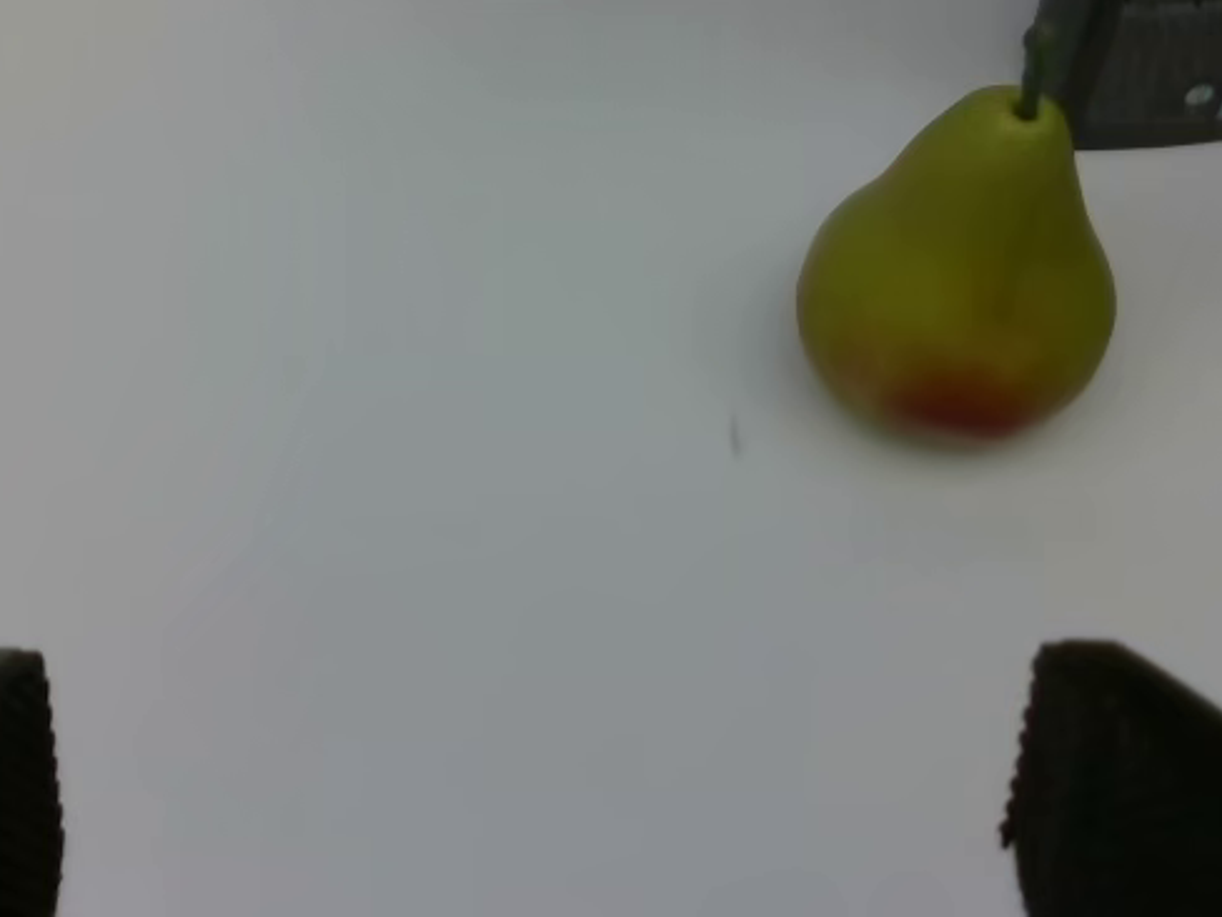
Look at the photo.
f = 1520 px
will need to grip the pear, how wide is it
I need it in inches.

Best guess: 2.8 inches.

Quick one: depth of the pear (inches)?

13.0 inches from the camera.

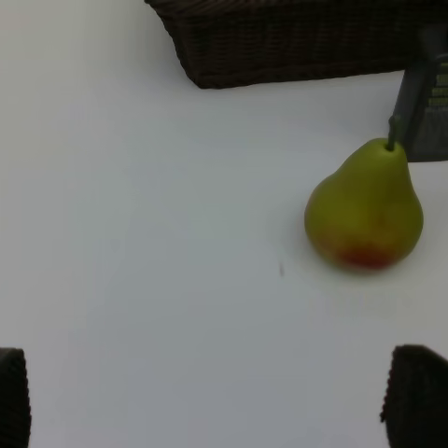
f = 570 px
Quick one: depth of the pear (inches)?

13.0 inches from the camera.

